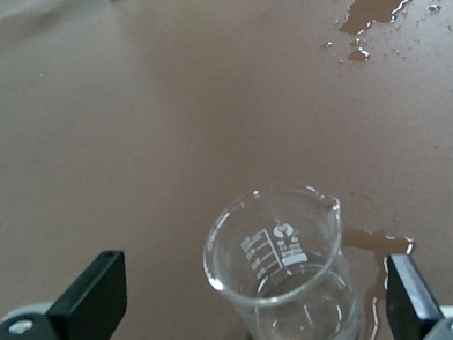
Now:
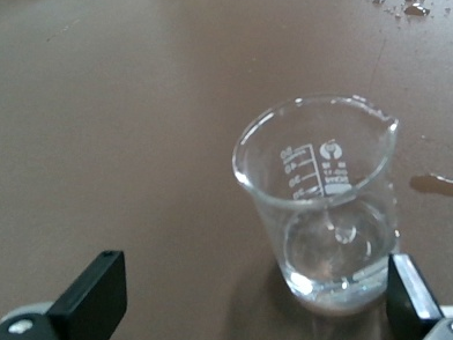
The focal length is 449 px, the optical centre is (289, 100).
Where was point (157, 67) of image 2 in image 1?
[123, 119]
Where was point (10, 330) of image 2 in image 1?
on the gripper
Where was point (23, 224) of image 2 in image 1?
[0, 285]
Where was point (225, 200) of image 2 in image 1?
[176, 256]
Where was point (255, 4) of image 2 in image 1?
[216, 48]
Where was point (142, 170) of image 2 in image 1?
[106, 227]
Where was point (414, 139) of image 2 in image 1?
[341, 192]
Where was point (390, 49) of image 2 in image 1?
[330, 97]
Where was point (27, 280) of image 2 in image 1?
out of view
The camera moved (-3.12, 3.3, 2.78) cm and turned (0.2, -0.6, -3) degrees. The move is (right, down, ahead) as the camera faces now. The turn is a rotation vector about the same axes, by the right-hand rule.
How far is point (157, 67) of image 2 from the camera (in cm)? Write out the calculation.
Match in image 1: (123, 119)
Lens distortion: small
Corrected for the turn = (123, 119) rotated by (-0.2, 0.6, 3) degrees = (127, 112)
Shift in y = 112 - 67 = 45 px
Pixels from centre = 112 - 100 = 12 px
Depth = (focal length · move down - pixels from centre · move ahead) / shift = (449 · 3.3 - 12 · 2.78) / 45 = (1481.7 - 33.36) / 45 = 1448.34 / 45 = 32.2 cm
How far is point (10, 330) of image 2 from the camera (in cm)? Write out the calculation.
Match in image 1: it moves with the camera, so can't triangulate
Estimated depth ≈ 10.2 cm
